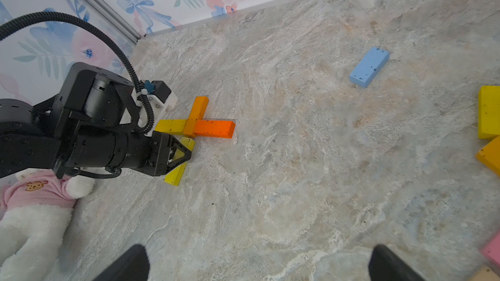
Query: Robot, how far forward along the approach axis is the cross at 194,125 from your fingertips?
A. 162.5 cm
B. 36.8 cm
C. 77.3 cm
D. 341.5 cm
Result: B.
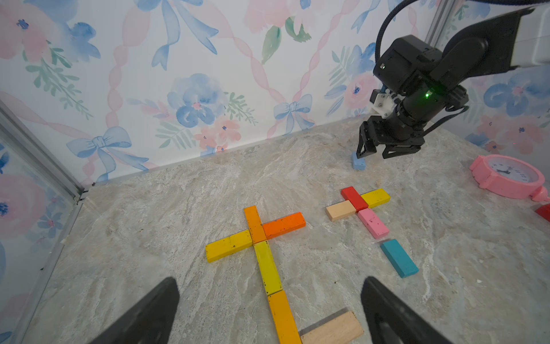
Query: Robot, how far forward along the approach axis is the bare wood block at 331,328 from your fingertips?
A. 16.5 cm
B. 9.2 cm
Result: B.
